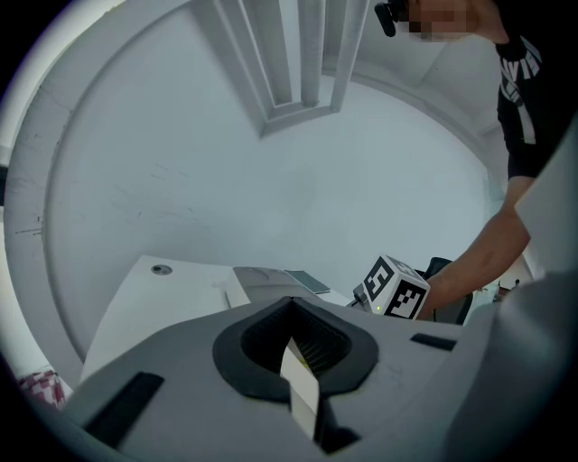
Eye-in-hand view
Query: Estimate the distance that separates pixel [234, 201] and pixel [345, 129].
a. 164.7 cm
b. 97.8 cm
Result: b. 97.8 cm
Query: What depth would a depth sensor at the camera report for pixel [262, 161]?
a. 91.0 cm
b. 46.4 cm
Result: a. 91.0 cm
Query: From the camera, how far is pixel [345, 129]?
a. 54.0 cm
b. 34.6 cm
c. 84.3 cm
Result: c. 84.3 cm
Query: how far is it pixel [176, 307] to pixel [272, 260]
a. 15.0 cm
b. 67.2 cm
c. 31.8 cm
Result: b. 67.2 cm
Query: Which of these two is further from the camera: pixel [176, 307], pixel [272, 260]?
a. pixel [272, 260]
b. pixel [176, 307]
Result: a. pixel [272, 260]
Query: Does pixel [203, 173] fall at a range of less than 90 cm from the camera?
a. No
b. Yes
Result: b. Yes
